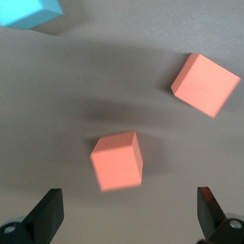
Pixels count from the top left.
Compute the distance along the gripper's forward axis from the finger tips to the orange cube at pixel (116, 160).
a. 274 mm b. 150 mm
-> b
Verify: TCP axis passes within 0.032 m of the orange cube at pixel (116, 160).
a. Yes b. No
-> b
